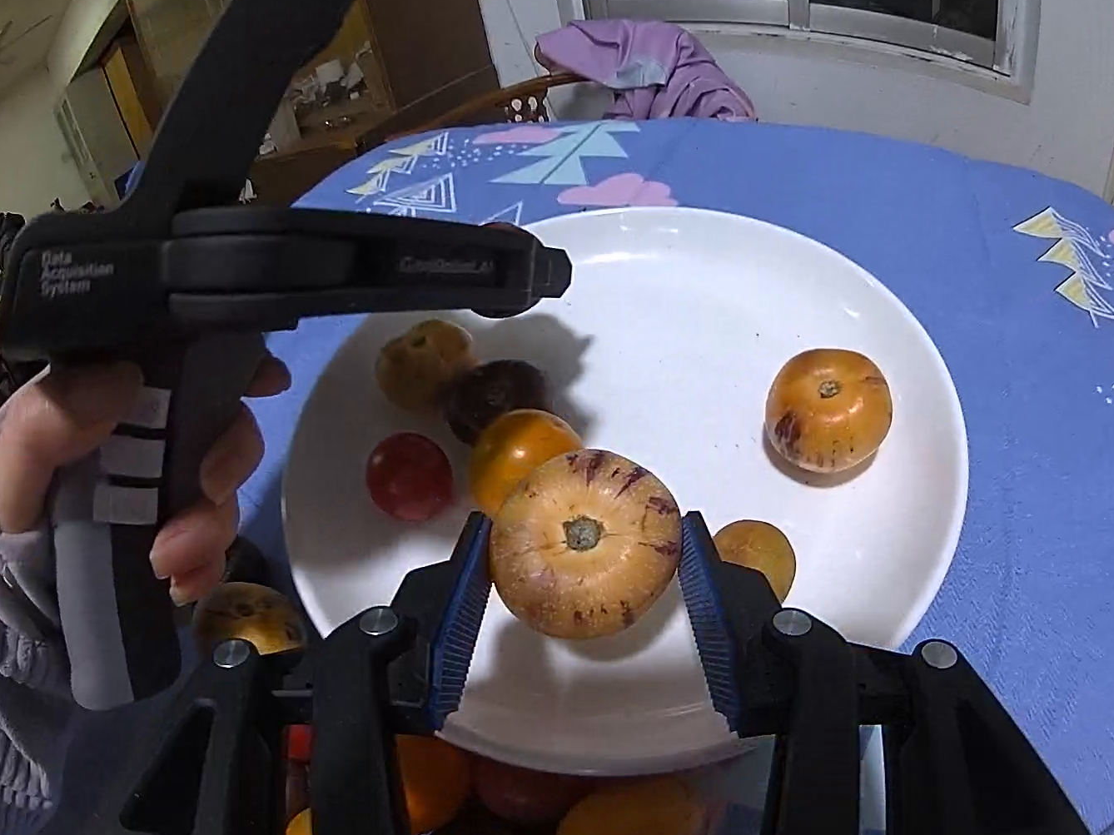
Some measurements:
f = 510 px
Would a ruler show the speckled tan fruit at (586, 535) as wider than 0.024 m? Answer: yes
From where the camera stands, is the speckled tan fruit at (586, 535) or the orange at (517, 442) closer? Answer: the speckled tan fruit
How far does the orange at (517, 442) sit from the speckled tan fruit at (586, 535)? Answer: roughly 5.0 cm
